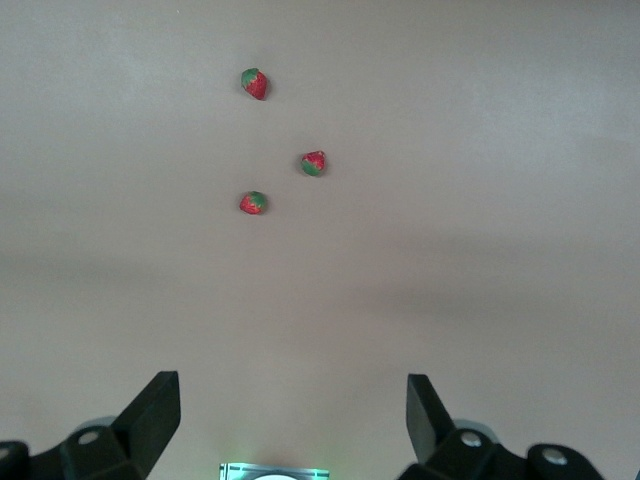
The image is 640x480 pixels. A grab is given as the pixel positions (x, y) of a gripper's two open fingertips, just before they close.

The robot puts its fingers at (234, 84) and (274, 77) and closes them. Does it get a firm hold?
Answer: Yes

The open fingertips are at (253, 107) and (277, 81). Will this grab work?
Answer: No

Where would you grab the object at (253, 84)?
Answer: [[242, 97], [267, 66]]

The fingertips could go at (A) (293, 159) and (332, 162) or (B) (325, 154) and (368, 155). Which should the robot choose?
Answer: A

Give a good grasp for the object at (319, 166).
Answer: [[294, 163], [331, 162]]

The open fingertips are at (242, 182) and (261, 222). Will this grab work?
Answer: Yes

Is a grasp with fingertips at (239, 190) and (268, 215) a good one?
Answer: Yes

